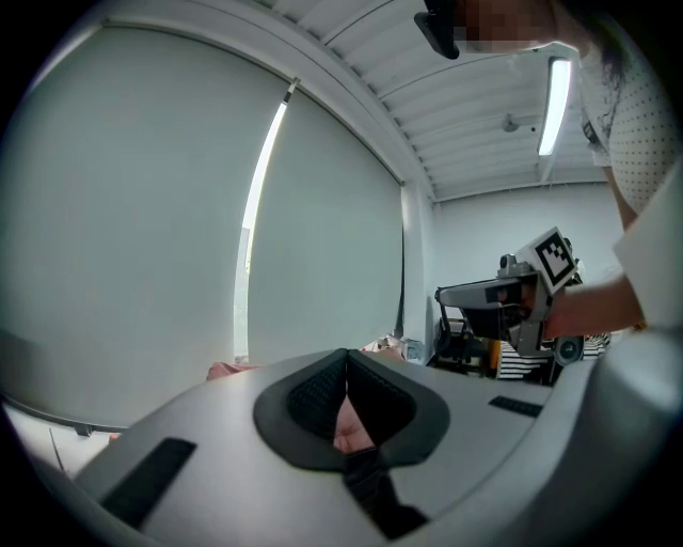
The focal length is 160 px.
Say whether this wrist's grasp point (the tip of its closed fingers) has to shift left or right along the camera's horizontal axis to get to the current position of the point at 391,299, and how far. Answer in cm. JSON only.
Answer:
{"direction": "right", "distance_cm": 48.9}

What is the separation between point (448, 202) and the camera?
2.57 m

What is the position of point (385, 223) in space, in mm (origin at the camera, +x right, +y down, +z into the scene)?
(443, -509, 1633)

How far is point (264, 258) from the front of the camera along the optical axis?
0.68 meters

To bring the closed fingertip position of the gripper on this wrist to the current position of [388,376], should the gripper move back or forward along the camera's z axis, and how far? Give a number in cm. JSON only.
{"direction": "back", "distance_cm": 3.3}

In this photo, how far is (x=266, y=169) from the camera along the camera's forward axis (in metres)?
0.68

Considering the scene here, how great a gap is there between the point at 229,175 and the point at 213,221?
0.746ft

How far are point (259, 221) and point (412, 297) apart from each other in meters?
1.79

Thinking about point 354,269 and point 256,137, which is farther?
point 354,269

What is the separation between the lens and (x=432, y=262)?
88.78 inches

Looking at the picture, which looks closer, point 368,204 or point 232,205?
point 232,205

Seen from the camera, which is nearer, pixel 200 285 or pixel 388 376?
pixel 388 376

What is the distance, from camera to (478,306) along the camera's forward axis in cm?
15.6

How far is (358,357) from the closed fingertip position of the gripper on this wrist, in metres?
0.01

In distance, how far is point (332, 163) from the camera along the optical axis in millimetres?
1056

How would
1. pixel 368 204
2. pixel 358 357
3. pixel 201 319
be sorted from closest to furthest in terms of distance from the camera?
pixel 358 357 → pixel 201 319 → pixel 368 204

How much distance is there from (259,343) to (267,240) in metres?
0.46

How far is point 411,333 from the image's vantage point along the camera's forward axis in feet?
5.96

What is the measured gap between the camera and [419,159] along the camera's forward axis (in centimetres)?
199.4

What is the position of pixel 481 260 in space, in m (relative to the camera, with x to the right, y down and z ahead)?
(2.260, -0.193, 2.163)

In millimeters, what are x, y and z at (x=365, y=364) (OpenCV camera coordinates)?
(14, 58, 92)

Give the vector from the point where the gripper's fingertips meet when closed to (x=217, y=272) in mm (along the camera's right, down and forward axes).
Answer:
(-500, -49, 422)

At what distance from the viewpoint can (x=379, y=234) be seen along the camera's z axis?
1.51 metres

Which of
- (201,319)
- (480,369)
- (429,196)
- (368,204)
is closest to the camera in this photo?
(201,319)

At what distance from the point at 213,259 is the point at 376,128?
6.141 feet

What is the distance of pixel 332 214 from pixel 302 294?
1.828 ft

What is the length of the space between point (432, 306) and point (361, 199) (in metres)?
1.75
